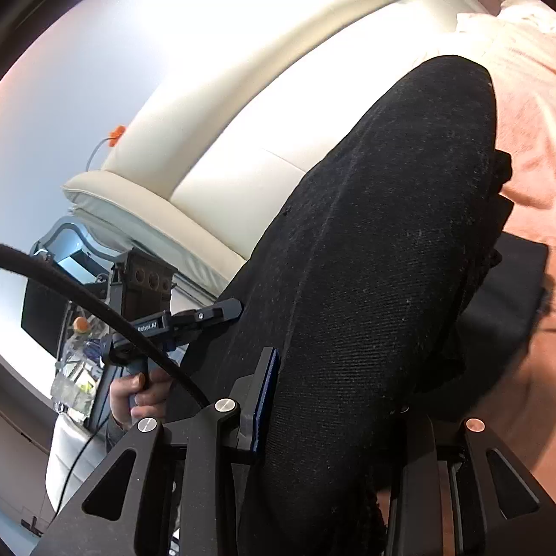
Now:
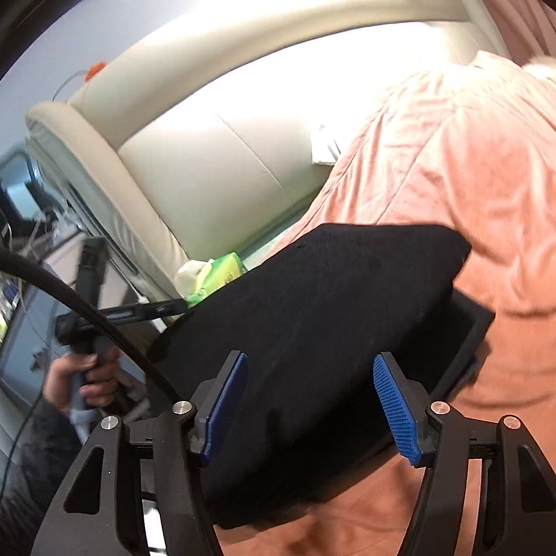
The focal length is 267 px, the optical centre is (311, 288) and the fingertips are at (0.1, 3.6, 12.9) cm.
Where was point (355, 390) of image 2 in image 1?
[422, 347]
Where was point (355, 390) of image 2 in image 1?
[421, 346]
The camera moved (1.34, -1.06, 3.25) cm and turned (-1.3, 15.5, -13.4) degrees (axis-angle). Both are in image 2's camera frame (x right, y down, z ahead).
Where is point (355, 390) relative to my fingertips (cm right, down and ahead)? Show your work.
Match in image 1: (422, 347)
Lens distortion: small
Corrected for the turn = (422, 347) rotated by (1.3, -15.5, 13.4) degrees = (330, 352)
Shift in y = 352 - 390 = -38 px
Pixels from centre = 352 - 288 = 64 px
Depth = (focal length × move down - pixels from centre × move ahead) / shift = (267 × (-1.06) - 64 × 3.25) / (-38) = (-283.02 - 208) / (-38) = -491.02 / (-38) = 12.9 cm
Right of the camera ≈ 2.3 cm
Down from the camera ≈ 5.3 cm
From the fingertips = (right, down, depth) - fingertips = (2.3, 5.3, 12.9) - (0.1, 3.6, 12.9) = (2.2, 1.7, 0.0) cm
Would the fingertips close on that exact spot? maybe
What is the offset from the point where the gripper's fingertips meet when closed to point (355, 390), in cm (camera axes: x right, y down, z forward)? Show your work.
Match in image 1: (421, 346)
Lens distortion: too large to triangulate
Depth by eye ≈ 12.3 cm
Right of the camera ≈ 2.1 cm
Down from the camera ≈ 5.0 cm
From the fingertips = (right, down, depth) - fingertips = (2.1, 5.0, 12.3) - (0.1, 3.6, 12.9) = (2.0, 1.4, -0.6) cm
Would the fingertips close on that exact spot? maybe
